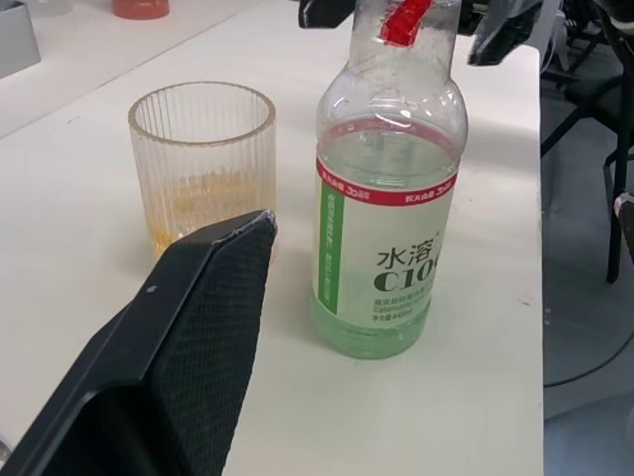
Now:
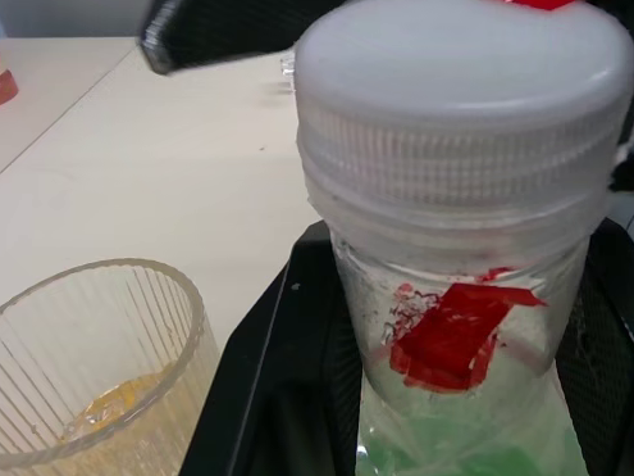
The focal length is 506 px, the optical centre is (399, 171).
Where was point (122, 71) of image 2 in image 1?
[246, 15]
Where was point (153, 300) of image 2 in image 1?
[251, 114]
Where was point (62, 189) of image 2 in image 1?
[189, 78]
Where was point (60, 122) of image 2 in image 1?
[195, 38]
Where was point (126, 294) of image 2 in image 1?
[236, 106]
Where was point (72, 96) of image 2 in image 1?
[207, 23]
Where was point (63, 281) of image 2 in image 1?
[204, 85]
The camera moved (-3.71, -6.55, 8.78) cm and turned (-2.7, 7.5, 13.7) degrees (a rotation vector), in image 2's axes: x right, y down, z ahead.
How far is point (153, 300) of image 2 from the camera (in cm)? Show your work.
Match in image 1: (251, 114)
Lens distortion: small
With the camera's turn undone = (251, 114) rotated by (2.7, -7.5, -13.7) degrees = (162, 133)
Shift in y = 133 − 300 = -167 px
Pixels from centre = 133 − 171 = -38 px
Depth = (focal length × move down − pixels from centre × move ahead) / shift = (506 × (-6.55) − (-38) × 8.78) / (-167) = (-3314.3 − (-333.64)) / (-167) = -2980.66 / (-167) = 17.8 cm
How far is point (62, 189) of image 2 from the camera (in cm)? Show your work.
Match in image 1: (189, 78)
Lens distortion: small
With the camera's turn undone = (189, 78) rotated by (2.7, -7.5, -13.7) degrees = (84, 111)
Shift in y = 111 − 189 = -78 px
Pixels from centre = 111 − 171 = -60 px
Depth = (focal length × move down − pixels from centre × move ahead) / shift = (506 × (-6.55) − (-60) × 8.78) / (-78) = (-3314.3 − (-526.8)) / (-78) = -2787.5 / (-78) = 35.7 cm
